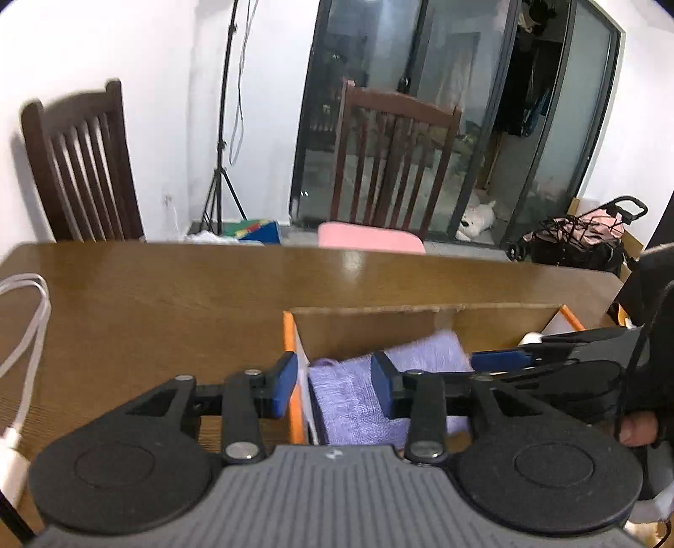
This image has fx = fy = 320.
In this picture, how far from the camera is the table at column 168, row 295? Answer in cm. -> From the viewpoint of this photo, the table at column 168, row 295 is 32.2 centimeters away.
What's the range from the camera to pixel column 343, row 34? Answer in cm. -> Pixel column 343, row 34 lies at roughly 130.4 centimeters from the camera.
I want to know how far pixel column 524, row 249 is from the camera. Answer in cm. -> The range from the camera to pixel column 524, row 249 is 210.4 centimeters.
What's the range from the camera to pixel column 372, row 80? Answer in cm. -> By my estimate, pixel column 372, row 80 is 150.2 centimeters from the camera.
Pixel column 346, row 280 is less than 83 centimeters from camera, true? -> Yep.
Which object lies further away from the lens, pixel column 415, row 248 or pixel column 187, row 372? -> Between pixel column 415, row 248 and pixel column 187, row 372, the one lying at greater depth is pixel column 415, row 248.
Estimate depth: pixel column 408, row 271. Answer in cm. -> The scene depth at pixel column 408, row 271 is 44.1 centimeters.
